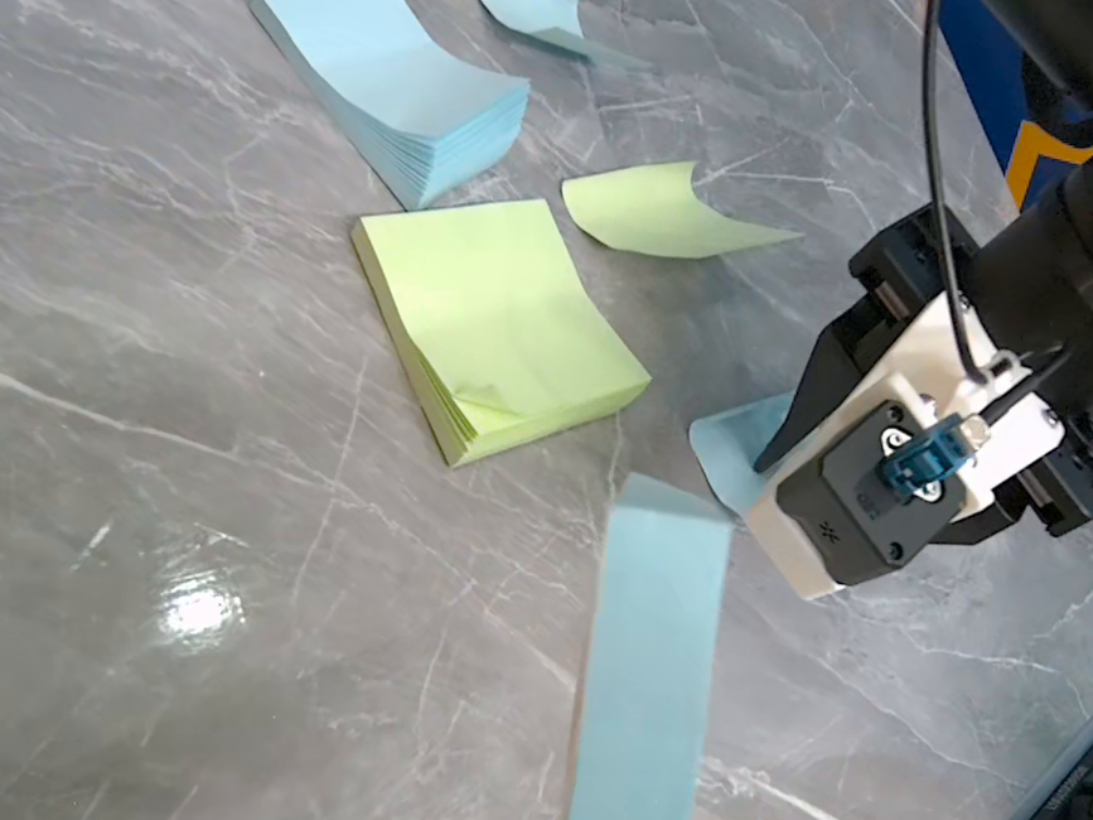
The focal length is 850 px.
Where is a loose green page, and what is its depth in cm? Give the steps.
Location: (659, 210)
Opposite edges: (673, 163), (684, 258)
Span in pixels = sqrt((684 - 673)**2 + (258 - 163)**2) = 96 px
True span ~ 4.1 cm
Depth = focal length * true span / span in pixels = 850 * 4.1 / 96 = 36.3 cm
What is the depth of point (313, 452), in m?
0.24
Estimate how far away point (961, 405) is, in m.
0.24
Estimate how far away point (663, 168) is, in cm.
36.7
